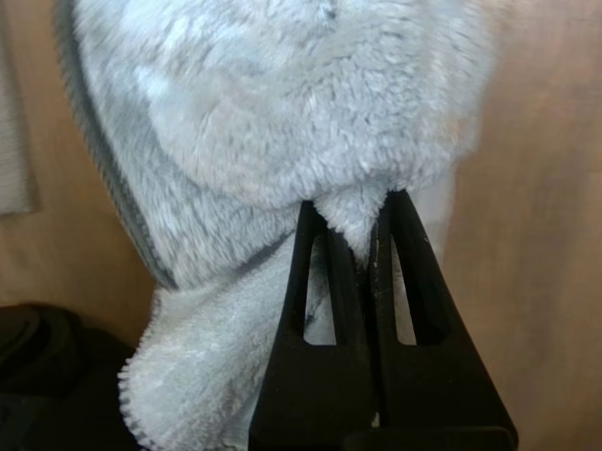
Input: So how far away from us is the point at column 61, row 322 in this picture?
Output: 0.506 m.
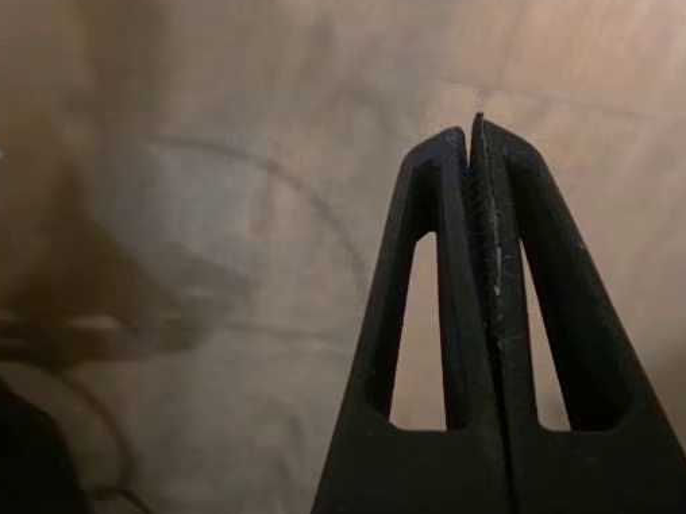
Input: So how far away from us is the point at column 160, row 379 in this picture?
Output: 0.560 m.
